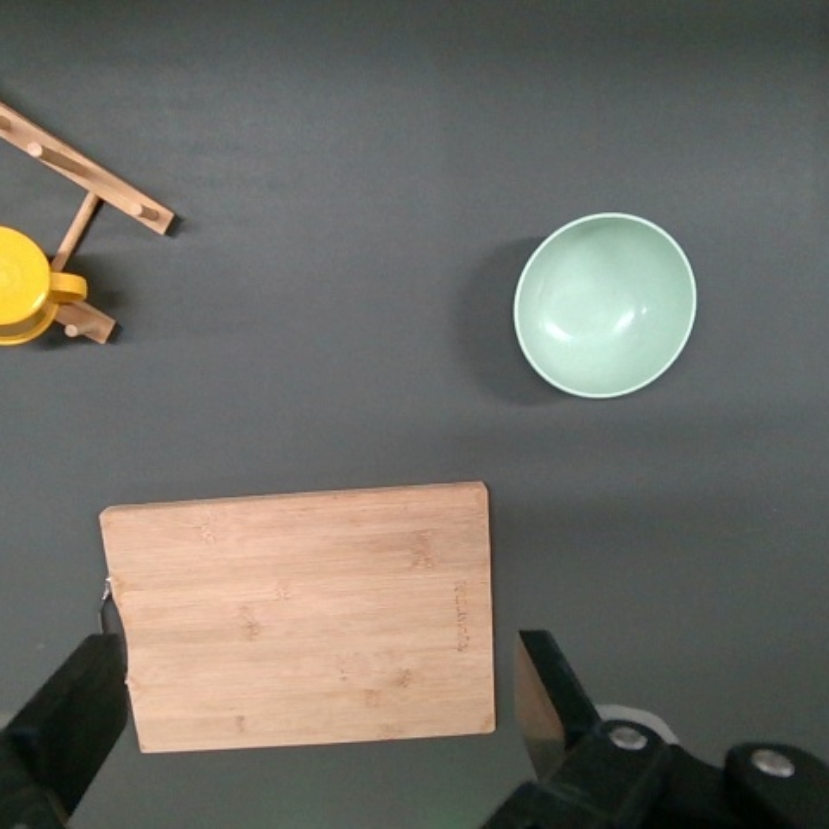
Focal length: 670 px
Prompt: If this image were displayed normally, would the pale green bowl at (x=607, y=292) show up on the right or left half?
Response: right

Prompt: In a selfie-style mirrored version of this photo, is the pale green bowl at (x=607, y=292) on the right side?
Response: no

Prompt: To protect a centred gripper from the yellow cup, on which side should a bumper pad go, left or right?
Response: left

